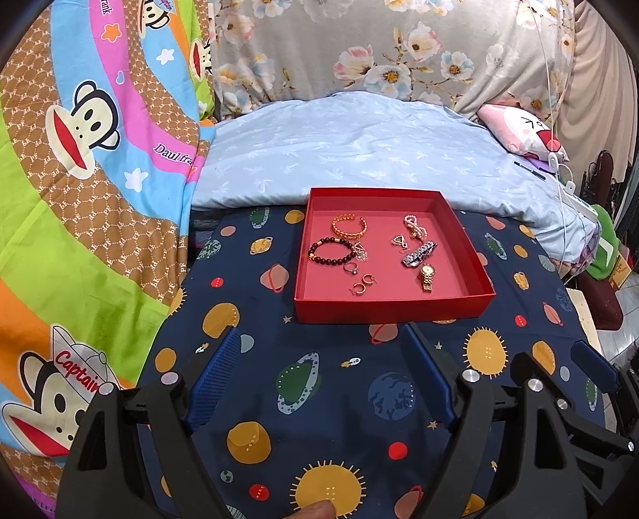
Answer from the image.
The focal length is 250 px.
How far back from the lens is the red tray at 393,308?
Close to 25.9cm.
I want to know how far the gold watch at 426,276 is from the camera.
Approximately 31.3cm.
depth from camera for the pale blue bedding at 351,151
Close to 57.1cm.
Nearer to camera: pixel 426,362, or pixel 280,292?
It's pixel 426,362.
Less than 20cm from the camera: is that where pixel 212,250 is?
no
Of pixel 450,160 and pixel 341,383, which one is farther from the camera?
That's pixel 450,160.
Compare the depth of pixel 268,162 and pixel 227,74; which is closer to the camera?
Pixel 268,162 is nearer the lens.
